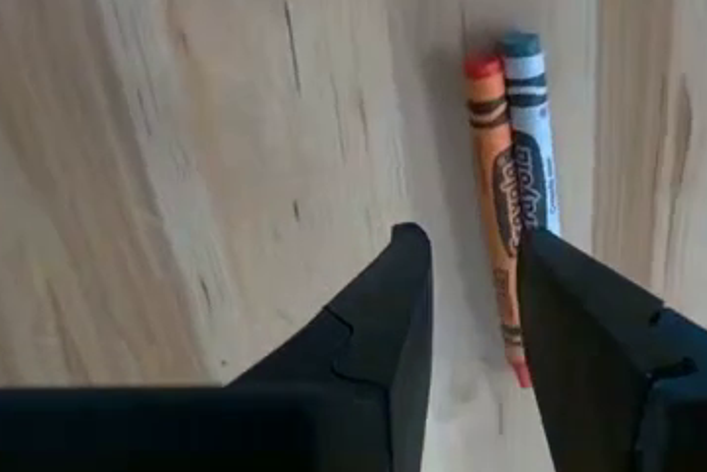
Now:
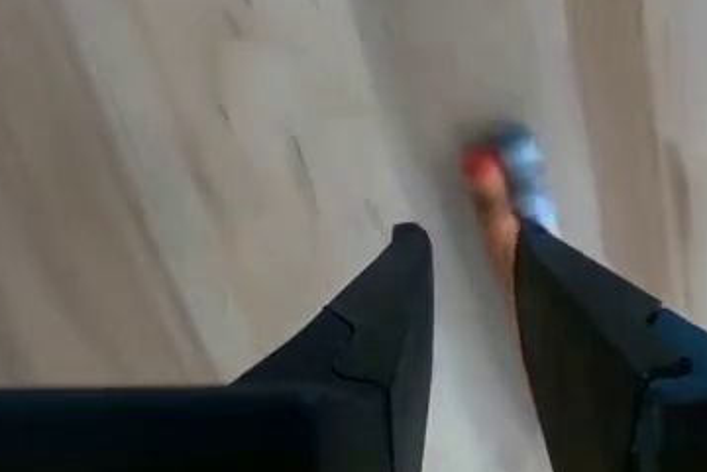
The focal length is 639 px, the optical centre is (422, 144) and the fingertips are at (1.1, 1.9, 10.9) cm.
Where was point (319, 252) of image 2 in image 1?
[298, 138]
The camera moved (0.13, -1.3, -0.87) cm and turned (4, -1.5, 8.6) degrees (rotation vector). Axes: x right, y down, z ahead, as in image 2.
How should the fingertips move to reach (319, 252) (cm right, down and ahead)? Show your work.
In image 1: (298, 138)
Lens distortion: small
Without the rotation = (298, 138) rotated by (-4, 1.5, -8.6) degrees = (319, 200)
Shift in y = 200 - 252 = -52 px
Pixels from centre = 200 - 144 = 56 px
Depth = (focal length × move down - pixels from centre × move ahead) / shift = (639 × (-1.3) - 56 × (-0.87)) / (-52) = (-830.7 - (-48.72)) / (-52) = -781.98 / (-52) = 15.0 cm
Right of the camera = (x - centre x) × depth / focal length = (319 - 422) × 15.0 / 639 = -2.4 cm
Down from the camera = (y - centre y) × depth / focal length = (252 - 144) × 15.0 / 639 = 2.5 cm
Offset = (right, down, depth) - fingertips = (-2.4, 2.5, 15.0) - (1.1, 1.9, 10.9) = (-3.5, 0.6, 4.1) cm
Would the fingertips close on that exact spot? no
